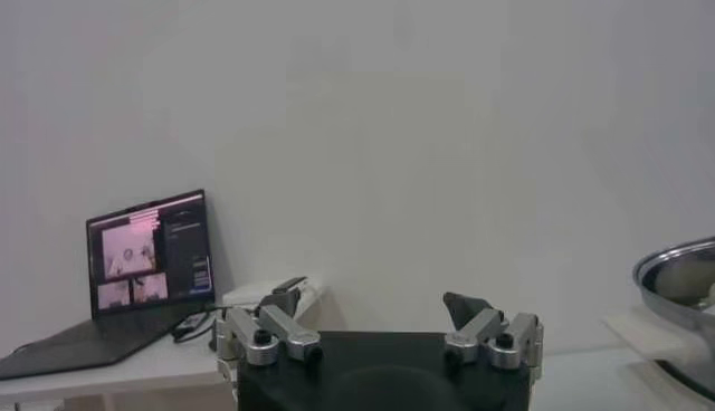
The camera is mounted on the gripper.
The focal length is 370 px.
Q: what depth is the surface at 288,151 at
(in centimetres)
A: I'd estimate 78.2 centimeters.
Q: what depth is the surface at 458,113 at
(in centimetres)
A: I'd estimate 68.5 centimeters.
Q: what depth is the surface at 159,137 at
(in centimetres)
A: I'd estimate 87.0 centimeters.
